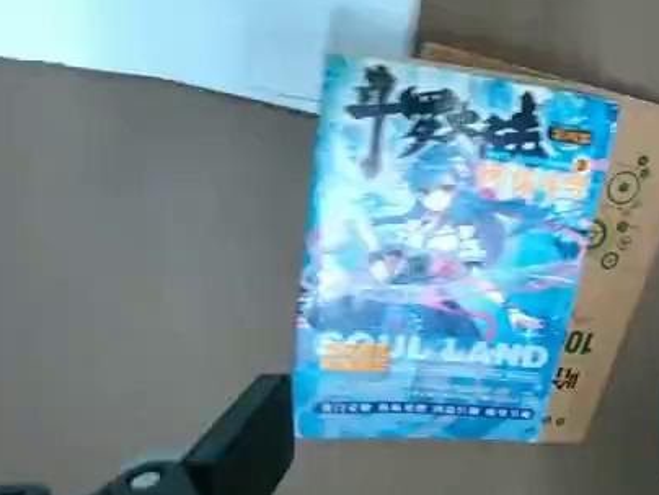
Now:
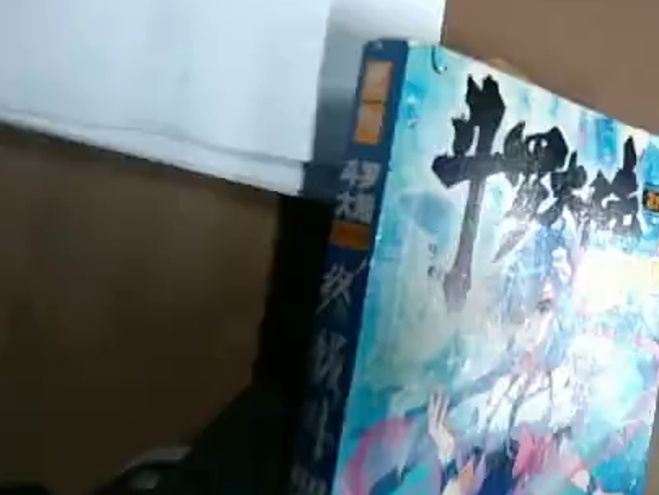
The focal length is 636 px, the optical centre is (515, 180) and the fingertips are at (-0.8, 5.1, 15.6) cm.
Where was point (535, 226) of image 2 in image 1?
[433, 142]
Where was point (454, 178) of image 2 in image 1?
[361, 115]
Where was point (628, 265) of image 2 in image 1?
[534, 175]
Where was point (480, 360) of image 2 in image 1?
[394, 207]
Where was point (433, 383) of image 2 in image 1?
[359, 210]
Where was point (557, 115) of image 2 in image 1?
[447, 81]
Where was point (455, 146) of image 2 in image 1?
[360, 100]
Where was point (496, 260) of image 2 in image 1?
[400, 158]
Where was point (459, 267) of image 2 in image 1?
[373, 158]
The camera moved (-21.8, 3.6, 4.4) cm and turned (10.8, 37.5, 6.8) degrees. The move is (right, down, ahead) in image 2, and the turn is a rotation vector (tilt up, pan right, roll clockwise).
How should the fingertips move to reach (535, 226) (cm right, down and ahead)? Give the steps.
Match in image 1: (433, 142)
Lens distortion: small
With the camera's turn undone = (433, 142) rotated by (-10.8, -37.5, -6.8) degrees = (-120, 323)
Disparity in x = -120 - 535 = -655 px
Pixels from centre = -120 - 515 = -635 px
Depth = (focal length × move right - pixels from centre × move ahead) / disparity = (636 × (-21.8) - (-635) × 4.4) / (-655) = (-13864.8 - (-2794)) / (-655) = -11070.8 / (-655) = 16.9 cm
Right of the camera = (x - centre x) × depth / focal length = (535 - 515) × 16.9 / 636 = 0.5 cm
Down from the camera = (y - centre y) × depth / focal length = (226 - 180) × 16.9 / 636 = 1.2 cm
From the fingertips = (right, down, depth) - fingertips = (0.5, 1.2, 16.9) - (-0.8, 5.1, 15.6) = (1.3, -3.9, 1.3) cm
Between the fingers? no
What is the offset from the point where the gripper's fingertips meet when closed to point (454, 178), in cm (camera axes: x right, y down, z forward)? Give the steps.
Match in image 1: (361, 115)
Lens distortion: small
With the camera's turn undone = (361, 115) rotated by (-10.8, -37.5, -6.8) degrees = (-278, 302)
Disparity in x = -278 - 454 = -732 px
Pixels from centre = -278 - 515 = -793 px
Depth = (focal length × move right - pixels from centre × move ahead) / disparity = (636 × (-21.8) - (-793) × 4.4) / (-732) = (-13864.8 - (-3489.2)) / (-732) = -10375.6 / (-732) = 14.2 cm
Right of the camera = (x - centre x) × depth / focal length = (454 - 515) × 14.2 / 636 = -1.4 cm
Down from the camera = (y - centre y) × depth / focal length = (178 - 180) × 14.2 / 636 = 0.0 cm
From the fingertips = (right, down, depth) - fingertips = (-1.4, 0.0, 14.2) - (-0.8, 5.1, 15.6) = (-0.6, -5.1, -1.4) cm
Between the fingers? no
